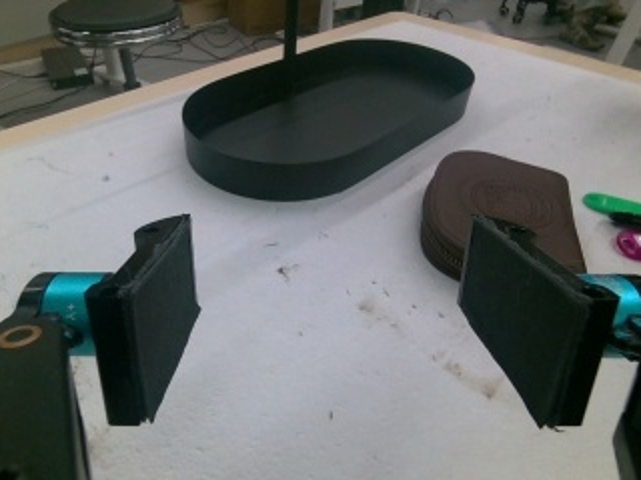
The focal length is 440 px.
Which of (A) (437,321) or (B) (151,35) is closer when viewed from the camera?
(A) (437,321)

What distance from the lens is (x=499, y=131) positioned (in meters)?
0.40

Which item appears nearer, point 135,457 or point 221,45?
point 135,457

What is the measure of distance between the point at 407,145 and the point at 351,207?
0.09m

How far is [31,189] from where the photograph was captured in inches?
11.33

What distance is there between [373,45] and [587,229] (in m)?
0.29

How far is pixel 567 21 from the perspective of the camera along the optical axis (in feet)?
9.36

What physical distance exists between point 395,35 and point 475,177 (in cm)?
38.7

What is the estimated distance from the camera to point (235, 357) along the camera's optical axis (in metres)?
0.20

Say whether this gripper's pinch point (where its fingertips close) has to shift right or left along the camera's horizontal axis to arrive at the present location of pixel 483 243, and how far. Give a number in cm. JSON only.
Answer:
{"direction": "right", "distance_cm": 3.6}

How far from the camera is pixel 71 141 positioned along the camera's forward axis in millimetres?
339

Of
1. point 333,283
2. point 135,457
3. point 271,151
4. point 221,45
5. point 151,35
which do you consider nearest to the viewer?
point 135,457

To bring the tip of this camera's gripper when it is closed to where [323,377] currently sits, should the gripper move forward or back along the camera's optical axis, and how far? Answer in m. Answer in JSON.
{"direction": "forward", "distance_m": 0.086}

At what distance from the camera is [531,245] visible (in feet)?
0.30

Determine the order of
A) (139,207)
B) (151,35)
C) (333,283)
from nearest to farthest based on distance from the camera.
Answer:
(333,283)
(139,207)
(151,35)

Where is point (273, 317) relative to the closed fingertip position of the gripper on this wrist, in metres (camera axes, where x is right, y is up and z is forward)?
(-0.026, -0.032, 0.109)

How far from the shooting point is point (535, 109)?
1.431ft

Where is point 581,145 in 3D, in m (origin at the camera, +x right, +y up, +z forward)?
(0.223, 0.081, 0.386)

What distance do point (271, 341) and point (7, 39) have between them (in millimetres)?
1822

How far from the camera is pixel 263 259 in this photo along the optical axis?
25.4 centimetres

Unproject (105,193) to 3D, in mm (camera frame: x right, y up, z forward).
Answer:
(-149, 32, 289)

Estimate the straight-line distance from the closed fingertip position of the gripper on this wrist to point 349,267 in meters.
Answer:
0.14

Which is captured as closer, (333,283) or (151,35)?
(333,283)

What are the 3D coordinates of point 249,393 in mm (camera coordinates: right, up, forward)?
(-32, -68, 191)

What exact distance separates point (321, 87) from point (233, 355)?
32.0cm

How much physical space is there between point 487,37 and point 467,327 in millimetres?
520

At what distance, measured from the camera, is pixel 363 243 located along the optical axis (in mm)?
272
